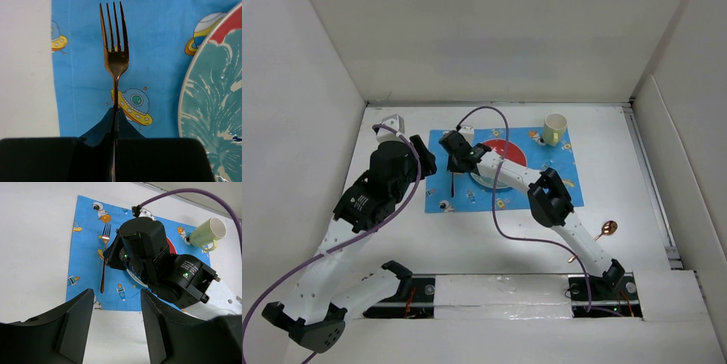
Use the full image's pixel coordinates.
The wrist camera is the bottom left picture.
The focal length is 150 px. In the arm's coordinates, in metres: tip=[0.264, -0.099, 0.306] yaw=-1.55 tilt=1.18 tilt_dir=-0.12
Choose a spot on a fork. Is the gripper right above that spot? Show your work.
Fork: pixel (102, 277)
Spot straight below the gripper: (85, 307)
Error right in the picture ≈ 0.046 m
Error up in the picture ≈ 0.087 m
Picture right, in the arm's axes = (cos(yaw), sin(yaw)) = (cos(-1.55), sin(-1.55)) = (0.021, -1.000)
Picture up, in the arm's axes = (-sin(yaw), cos(yaw)) = (1.000, 0.021)
Move = error right · picture right + error up · picture up = 0.046 · (0.021, -1.000) + 0.087 · (1.000, 0.021) = (0.088, -0.044) m
Goal = tip + move = (0.264, -0.099) + (0.088, -0.044) = (0.352, -0.143) m
Length of the move = √(0.088² + (-0.044)²) = 0.098 m
Lined up (within 0.02 m)? 0.098 ≥ 0.02, so no
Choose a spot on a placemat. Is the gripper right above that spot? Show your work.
Placemat: pixel (85, 250)
Spot straight below the gripper: (85, 307)
Error right in the picture ≈ -0.011 m
Error up in the picture ≈ 0.168 m
Picture right, in the arm's axes = (cos(yaw), sin(yaw)) = (cos(-1.55), sin(-1.55)) = (0.021, -1.000)
Picture up, in the arm's axes = (-sin(yaw), cos(yaw)) = (1.000, 0.021)
Move = error right · picture right + error up · picture up = -0.011 · (0.021, -1.000) + 0.168 · (1.000, 0.021) = (0.168, 0.015) m
Goal = tip + move = (0.264, -0.099) + (0.168, 0.015) = (0.432, -0.084) m
Length of the move = √(0.168² + 0.015²) = 0.169 m
Lined up (within 0.02 m)? 0.169 ≥ 0.02, so no
